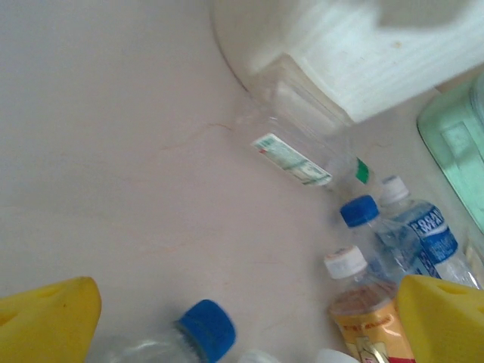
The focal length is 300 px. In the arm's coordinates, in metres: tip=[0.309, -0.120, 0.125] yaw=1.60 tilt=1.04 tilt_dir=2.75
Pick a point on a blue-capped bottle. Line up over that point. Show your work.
Blue-capped bottle: pixel (203, 331)
Spot straight below the gripper: (142, 308)
Offset right in the picture ~ 0.022 m
Offset up in the picture ~ -0.013 m
Picture right, in the arm's axes = (cos(yaw), sin(yaw)) = (cos(1.60), sin(1.60)) = (-0.029, 1.000)
Picture up, in the arm's axes = (-sin(yaw), cos(yaw)) = (-1.000, -0.029)
Move = offset right * picture right + offset up * picture up = 0.022 * (-0.029, 1.000) + (-0.013) * (-1.000, -0.029) = (0.012, 0.022) m
New position = tip + move = (0.309, -0.120) + (0.012, 0.022) = (0.321, -0.098) m
Length of the move = sqrt(0.012**2 + 0.022**2) = 0.025 m
Lined up to begin with (within 0.02 m)? 0.025 >= 0.02, so no
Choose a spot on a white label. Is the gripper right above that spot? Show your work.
White label: pixel (291, 155)
Spot straight below the gripper: (142, 308)
Offset right in the picture ~ 0.091 m
Offset up in the picture ~ 0.114 m
Picture right, in the arm's axes = (cos(yaw), sin(yaw)) = (cos(1.60), sin(1.60)) = (-0.029, 1.000)
Picture up, in the arm's axes = (-sin(yaw), cos(yaw)) = (-1.000, -0.029)
Move = offset right * picture right + offset up * picture up = 0.091 * (-0.029, 1.000) + 0.114 * (-1.000, -0.029) = (-0.117, 0.088) m
New position = tip + move = (0.309, -0.120) + (-0.117, 0.088) = (0.192, -0.032) m
Length of the move = sqrt((-0.117)**2 + 0.088**2) = 0.146 m
Lined up (within 0.02 m)? 0.146 >= 0.02, so no
